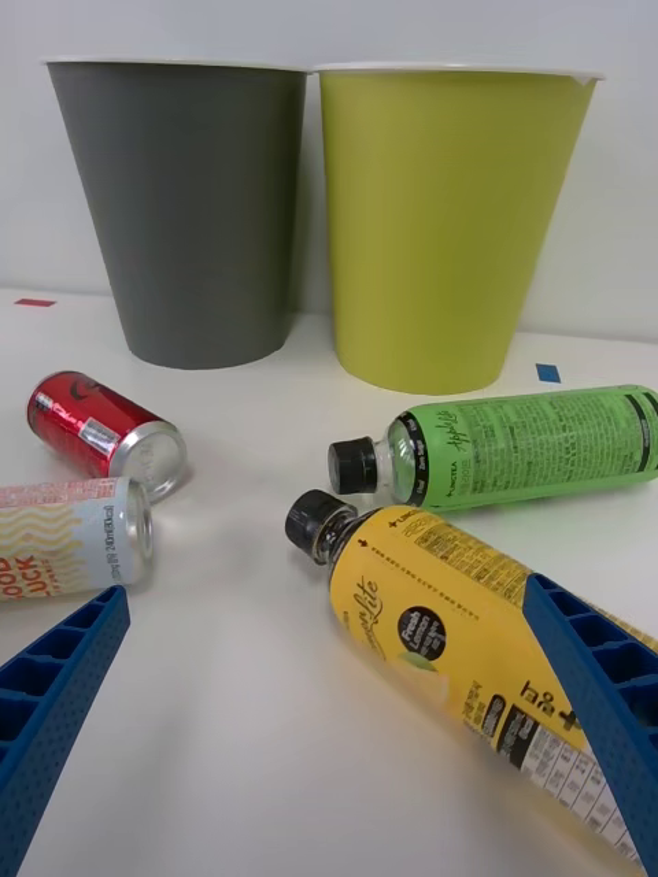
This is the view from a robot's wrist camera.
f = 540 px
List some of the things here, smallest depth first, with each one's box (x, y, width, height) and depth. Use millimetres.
1. yellow bottle: [285, 491, 354, 370]; 196 mm
2. white patterned can: [0, 477, 154, 123]; 236 mm
3. green bottle: [329, 385, 329, 126]; 288 mm
4. red soda can: [27, 371, 159, 131]; 307 mm
5. yellow-green trash bin: [318, 63, 282, 332]; 353 mm
6. dark gray trash bin: [47, 60, 260, 309]; 388 mm

